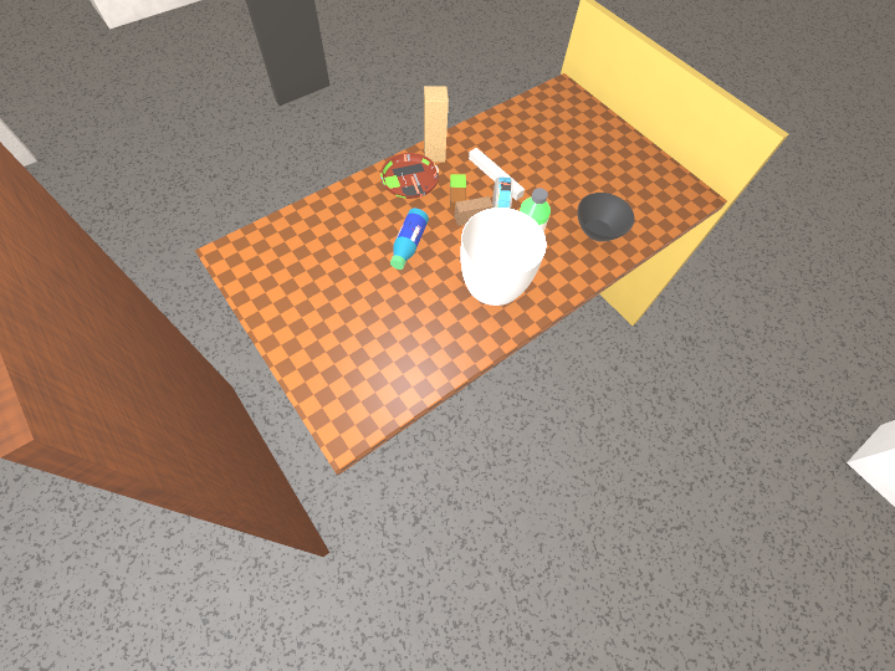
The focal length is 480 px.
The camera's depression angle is 62 degrees.
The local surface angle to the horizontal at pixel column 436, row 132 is 90 degrees.
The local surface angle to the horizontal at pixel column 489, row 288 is 85 degrees.
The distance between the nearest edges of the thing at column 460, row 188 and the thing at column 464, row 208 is 1.1 cm.
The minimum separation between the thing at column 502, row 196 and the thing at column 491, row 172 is 1.6 cm.
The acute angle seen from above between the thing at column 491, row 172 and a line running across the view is 50 degrees.
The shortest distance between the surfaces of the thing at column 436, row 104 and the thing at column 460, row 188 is 6.5 cm.
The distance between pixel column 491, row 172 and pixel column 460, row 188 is 9.9 cm.
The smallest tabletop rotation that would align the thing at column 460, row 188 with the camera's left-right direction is 90 degrees.
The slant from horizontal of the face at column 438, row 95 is 2 degrees.
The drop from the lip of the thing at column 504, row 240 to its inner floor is 13.3 cm.
